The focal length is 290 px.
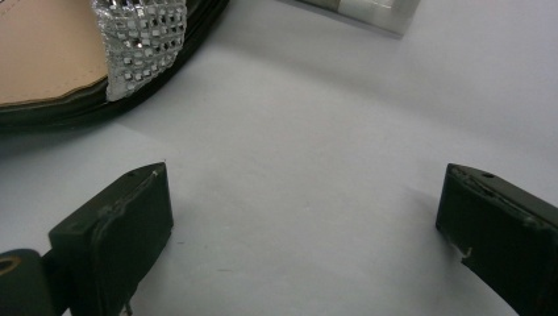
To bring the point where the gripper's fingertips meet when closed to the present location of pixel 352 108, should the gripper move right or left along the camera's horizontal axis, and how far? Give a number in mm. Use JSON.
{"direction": "right", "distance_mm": 23}

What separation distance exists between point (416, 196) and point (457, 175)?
0.097ft

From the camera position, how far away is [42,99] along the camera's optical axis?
9.9 centimetres

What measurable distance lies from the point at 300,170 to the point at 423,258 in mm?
50

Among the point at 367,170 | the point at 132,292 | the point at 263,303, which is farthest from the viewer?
the point at 367,170

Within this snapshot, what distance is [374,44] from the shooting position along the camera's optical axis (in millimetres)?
142

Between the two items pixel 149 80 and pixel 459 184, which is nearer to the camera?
pixel 459 184

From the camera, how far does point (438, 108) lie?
12.6 cm

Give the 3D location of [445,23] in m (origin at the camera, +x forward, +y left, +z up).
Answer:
(0.151, -0.089, 0.071)

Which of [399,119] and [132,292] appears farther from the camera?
[399,119]

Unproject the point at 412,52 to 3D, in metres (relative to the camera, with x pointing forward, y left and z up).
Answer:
(0.141, -0.066, 0.052)

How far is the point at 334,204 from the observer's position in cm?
10.3

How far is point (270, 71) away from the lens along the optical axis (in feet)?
0.435

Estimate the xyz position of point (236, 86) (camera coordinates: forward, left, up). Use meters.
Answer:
(0.129, 0.019, 0.032)

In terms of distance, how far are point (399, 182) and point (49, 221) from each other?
0.120 meters

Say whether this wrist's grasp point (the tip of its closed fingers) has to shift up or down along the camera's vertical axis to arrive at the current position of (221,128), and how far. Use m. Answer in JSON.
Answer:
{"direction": "up", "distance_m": 0.019}

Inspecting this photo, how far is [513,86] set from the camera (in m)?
0.132

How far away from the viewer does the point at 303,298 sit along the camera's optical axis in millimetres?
91

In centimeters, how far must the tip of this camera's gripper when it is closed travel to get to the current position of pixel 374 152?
3.1

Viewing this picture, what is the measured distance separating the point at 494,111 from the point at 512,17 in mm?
69

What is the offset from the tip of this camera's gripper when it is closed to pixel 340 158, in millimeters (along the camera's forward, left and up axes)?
(1, -16, 6)

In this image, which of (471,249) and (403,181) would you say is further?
(403,181)

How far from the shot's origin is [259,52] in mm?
138

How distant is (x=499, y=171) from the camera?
4.03 inches

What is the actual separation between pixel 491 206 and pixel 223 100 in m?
0.101

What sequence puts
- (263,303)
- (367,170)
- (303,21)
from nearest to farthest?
(263,303)
(367,170)
(303,21)
